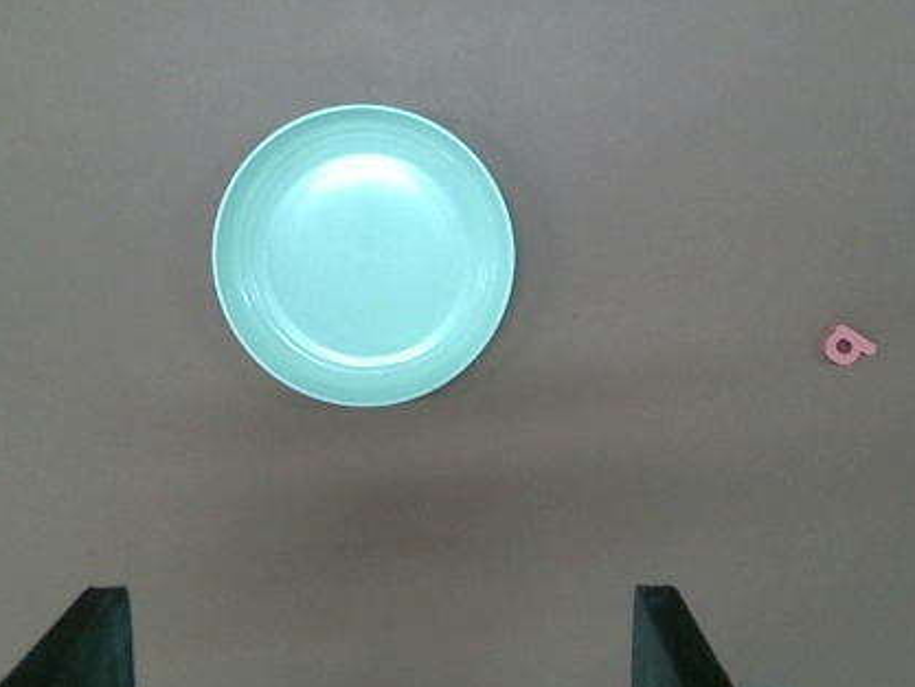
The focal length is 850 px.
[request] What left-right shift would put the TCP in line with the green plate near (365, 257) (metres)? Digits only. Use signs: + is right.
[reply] -0.04
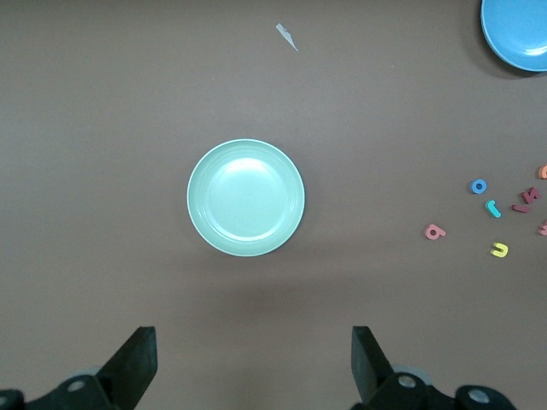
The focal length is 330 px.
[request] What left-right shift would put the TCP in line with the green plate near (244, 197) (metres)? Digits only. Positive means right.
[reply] -0.04
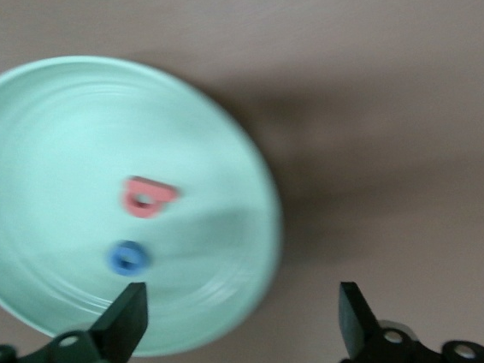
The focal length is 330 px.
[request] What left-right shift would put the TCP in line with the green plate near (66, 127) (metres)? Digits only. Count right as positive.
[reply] -0.11
